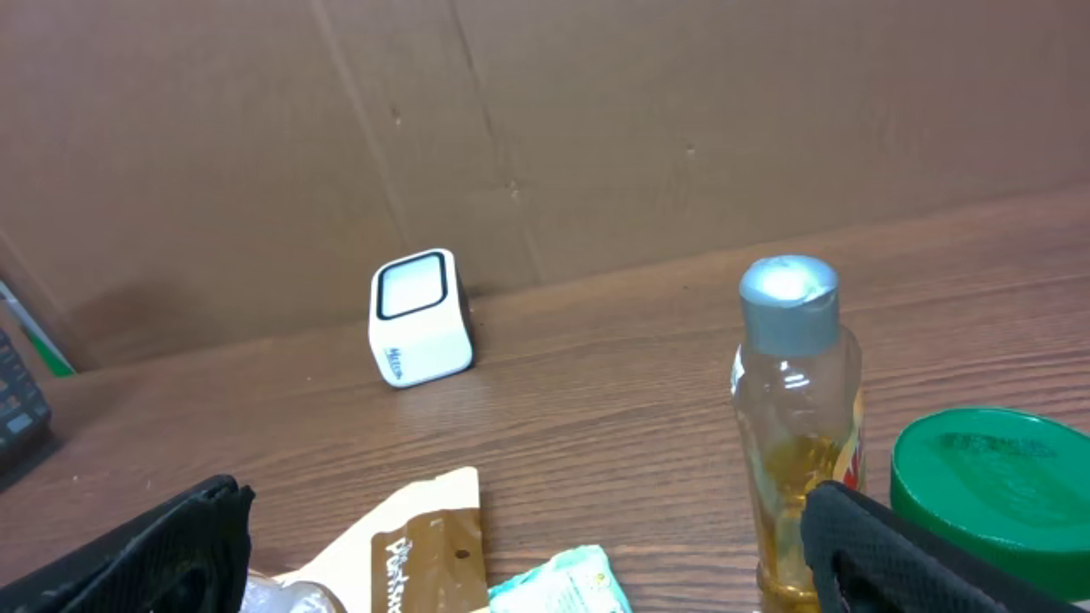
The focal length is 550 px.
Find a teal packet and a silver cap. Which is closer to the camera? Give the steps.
Teal packet: pixel (569, 586), depth ≈ 26.0 cm
Silver cap: pixel (789, 292), depth ≈ 17.8 cm
Depths: 17.8 < 26.0
Answer: silver cap
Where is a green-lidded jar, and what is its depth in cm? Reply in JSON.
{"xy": [990, 484], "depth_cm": 18.6}
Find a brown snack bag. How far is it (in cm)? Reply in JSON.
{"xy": [402, 564], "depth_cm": 28.7}
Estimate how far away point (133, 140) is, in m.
0.68
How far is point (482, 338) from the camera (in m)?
0.57
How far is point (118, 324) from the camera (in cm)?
83.8
